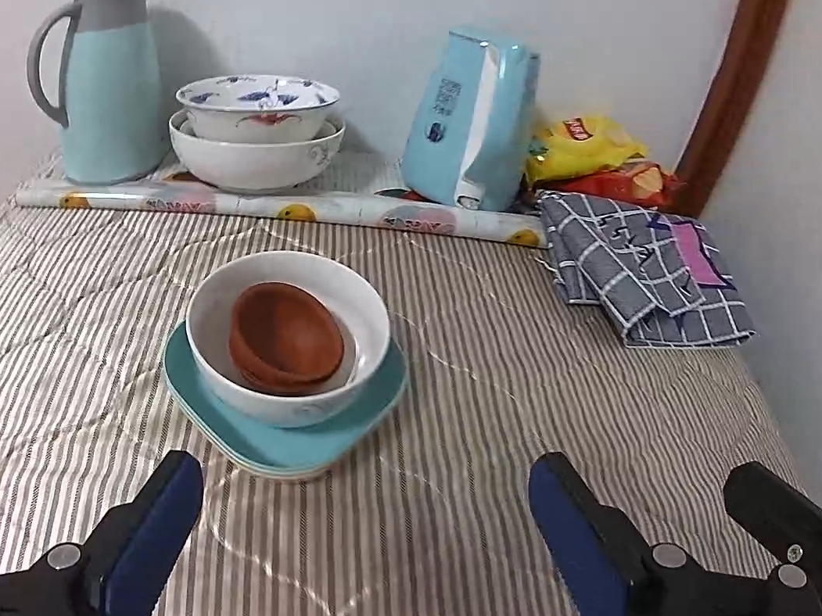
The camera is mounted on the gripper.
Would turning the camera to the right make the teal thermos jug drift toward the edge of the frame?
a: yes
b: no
a: yes
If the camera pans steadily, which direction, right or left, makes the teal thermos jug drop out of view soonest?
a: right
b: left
a: right
